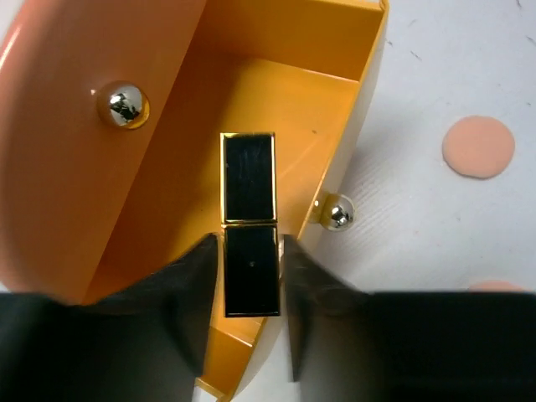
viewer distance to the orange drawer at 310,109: 9.7 in
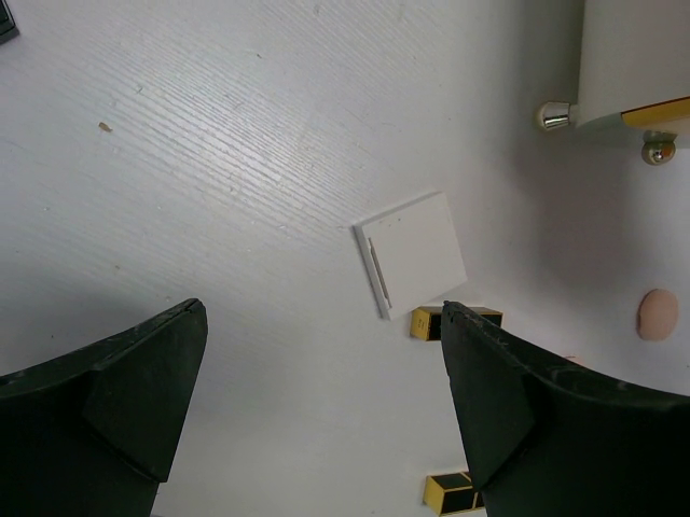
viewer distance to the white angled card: 12.5 in
